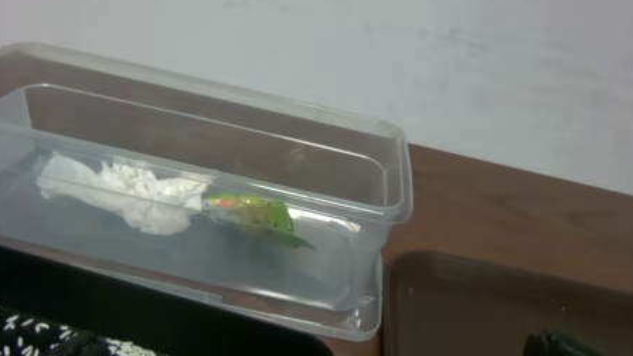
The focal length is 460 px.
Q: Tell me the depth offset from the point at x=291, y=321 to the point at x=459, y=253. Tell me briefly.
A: Looks like 11.9 cm.
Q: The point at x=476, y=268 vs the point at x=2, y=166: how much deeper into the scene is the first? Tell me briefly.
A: Estimated 10.6 cm.
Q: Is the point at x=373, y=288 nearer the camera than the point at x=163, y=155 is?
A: Yep
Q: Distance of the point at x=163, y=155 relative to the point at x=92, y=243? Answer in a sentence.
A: I get 11.3 cm.
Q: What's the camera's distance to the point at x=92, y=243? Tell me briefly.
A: Looks like 32.6 cm.
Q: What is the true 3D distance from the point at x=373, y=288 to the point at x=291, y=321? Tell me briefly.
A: roughly 7.1 cm
